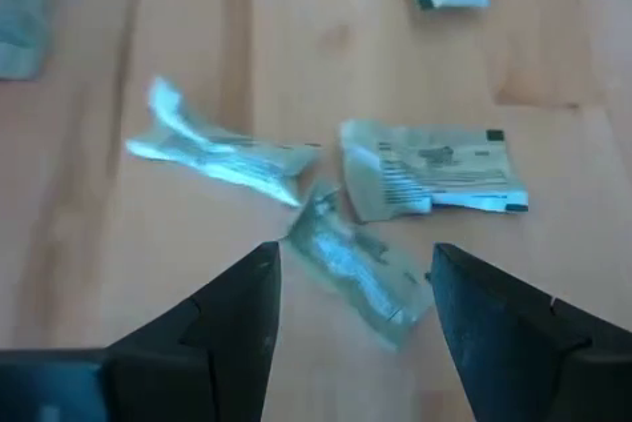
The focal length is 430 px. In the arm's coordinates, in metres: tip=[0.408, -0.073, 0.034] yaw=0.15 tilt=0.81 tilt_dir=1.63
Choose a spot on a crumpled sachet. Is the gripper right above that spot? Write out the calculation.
Crumpled sachet: pixel (349, 262)
Going straight down, the gripper lands at: (350, 276)
Error right in the picture ≈ 0.000 m
Error up in the picture ≈ 0.003 m
Picture right, in the arm's axes = (cos(yaw), sin(yaw)) = (cos(0.15), sin(0.15)) = (0.989, 0.149)
Picture up, in the arm's axes = (-sin(yaw), cos(yaw)) = (-0.149, 0.989)
Move = error right × picture right + error up × picture up = 0.000 × (0.989, 0.149) + 0.003 × (-0.149, 0.989) = (0.000, 0.003) m
Target = tip + move = (0.408, -0.073) + (0.000, 0.003) = (0.408, -0.070) m
Length of the move = √(0.000² + 0.003²) = 0.003 m
Lined up (within 0.02 m)? 0.003 < 0.02, so yes
